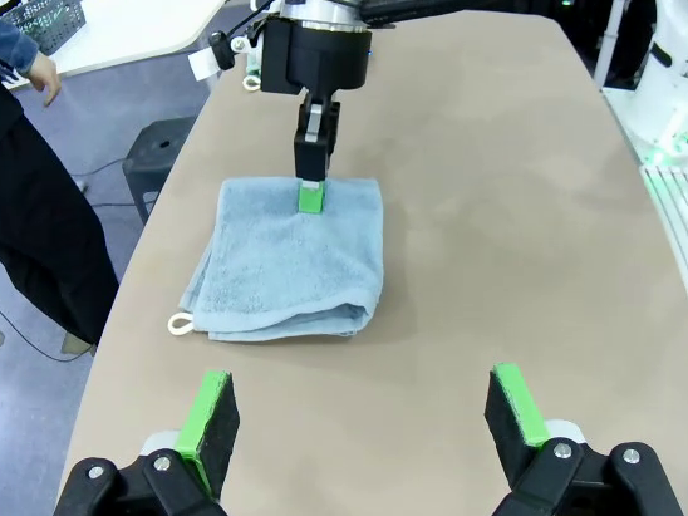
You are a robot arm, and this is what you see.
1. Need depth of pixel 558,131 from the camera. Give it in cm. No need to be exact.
Maybe 53 centimeters.
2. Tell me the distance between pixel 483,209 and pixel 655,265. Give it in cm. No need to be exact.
Somewhere around 20 centimeters.
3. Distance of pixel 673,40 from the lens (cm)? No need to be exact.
Pixel 673,40 sits about 54 centimeters away.
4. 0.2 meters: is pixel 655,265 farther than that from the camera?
Yes.
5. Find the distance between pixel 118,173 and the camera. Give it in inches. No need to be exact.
About 78 inches from the camera.
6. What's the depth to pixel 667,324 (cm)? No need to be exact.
Somewhere near 36 centimeters.
